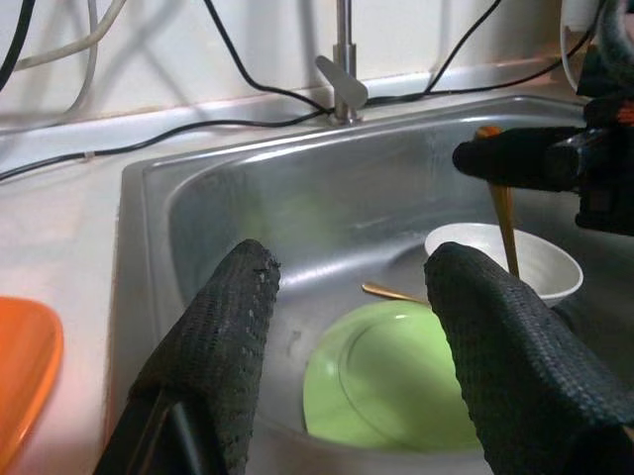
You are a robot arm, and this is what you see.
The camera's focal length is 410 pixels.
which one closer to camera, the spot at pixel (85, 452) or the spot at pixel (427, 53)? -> The spot at pixel (85, 452)
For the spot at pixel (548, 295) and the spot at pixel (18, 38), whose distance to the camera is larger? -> The spot at pixel (548, 295)
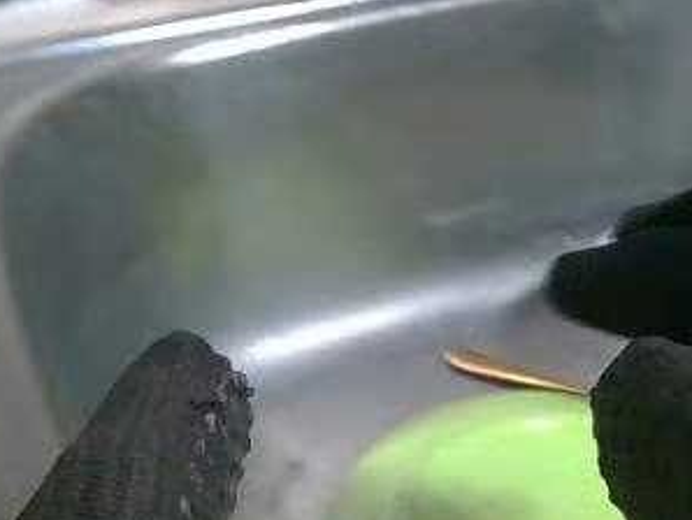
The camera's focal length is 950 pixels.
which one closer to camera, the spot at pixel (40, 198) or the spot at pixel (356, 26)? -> The spot at pixel (40, 198)
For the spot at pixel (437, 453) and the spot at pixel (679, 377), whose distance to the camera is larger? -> The spot at pixel (437, 453)
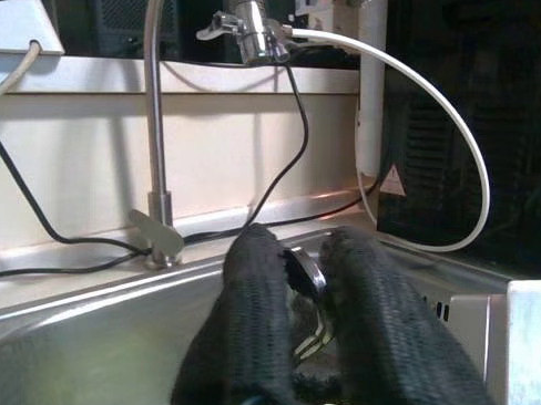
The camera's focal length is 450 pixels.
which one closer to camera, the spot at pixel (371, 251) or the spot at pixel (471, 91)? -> The spot at pixel (371, 251)
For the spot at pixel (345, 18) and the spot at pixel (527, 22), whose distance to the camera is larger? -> The spot at pixel (345, 18)
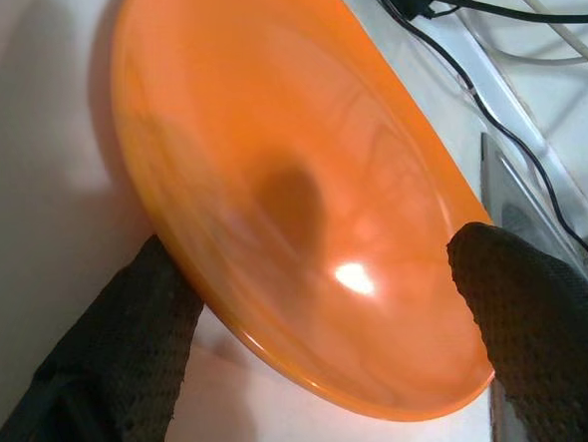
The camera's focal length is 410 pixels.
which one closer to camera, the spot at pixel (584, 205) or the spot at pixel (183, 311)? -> The spot at pixel (183, 311)
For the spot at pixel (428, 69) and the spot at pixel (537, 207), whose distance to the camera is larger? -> The spot at pixel (537, 207)
